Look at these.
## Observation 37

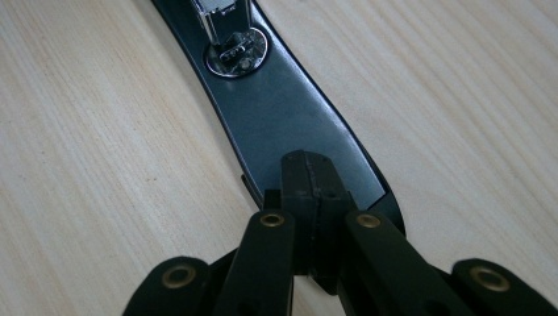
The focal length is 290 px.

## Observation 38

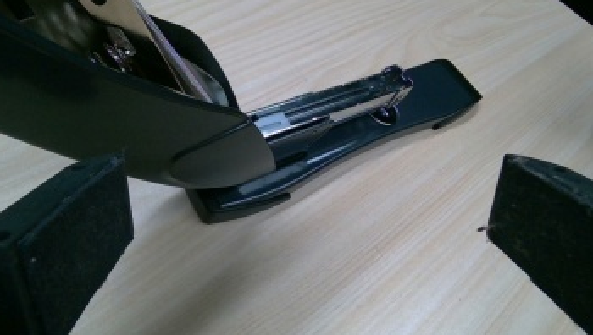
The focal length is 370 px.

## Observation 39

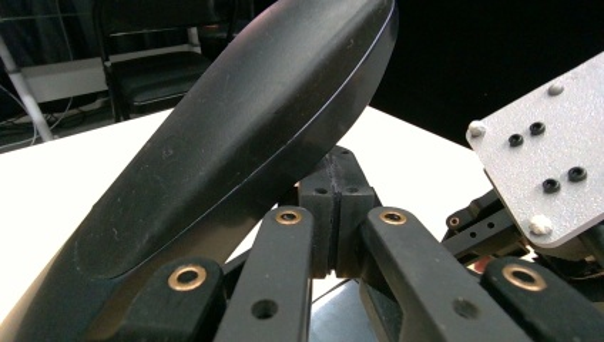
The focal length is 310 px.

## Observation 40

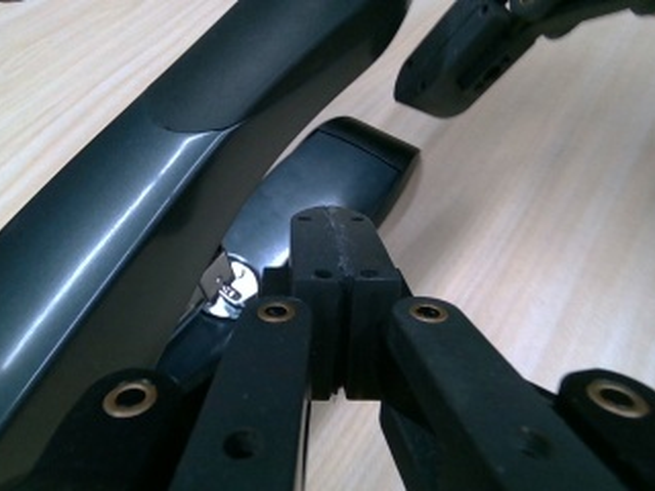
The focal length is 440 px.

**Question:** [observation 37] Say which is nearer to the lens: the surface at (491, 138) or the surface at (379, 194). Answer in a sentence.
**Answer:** The surface at (379, 194) is the nearer one.

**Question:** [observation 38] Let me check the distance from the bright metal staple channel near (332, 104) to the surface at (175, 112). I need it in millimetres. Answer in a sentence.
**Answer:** The distance is about 115 mm.

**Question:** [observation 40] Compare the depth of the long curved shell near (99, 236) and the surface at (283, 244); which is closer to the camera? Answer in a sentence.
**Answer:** The long curved shell near (99, 236) is nearer the lens.

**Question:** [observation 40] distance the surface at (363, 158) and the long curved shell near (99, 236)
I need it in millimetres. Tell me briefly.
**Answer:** Close to 130 mm.

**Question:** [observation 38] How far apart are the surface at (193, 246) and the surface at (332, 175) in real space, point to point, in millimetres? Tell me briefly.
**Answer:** Just about 94 mm.

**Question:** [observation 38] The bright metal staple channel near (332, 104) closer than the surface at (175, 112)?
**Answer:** nope

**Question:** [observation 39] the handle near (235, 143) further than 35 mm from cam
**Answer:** yep

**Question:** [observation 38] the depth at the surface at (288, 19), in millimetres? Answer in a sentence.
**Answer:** I'd estimate 295 mm.

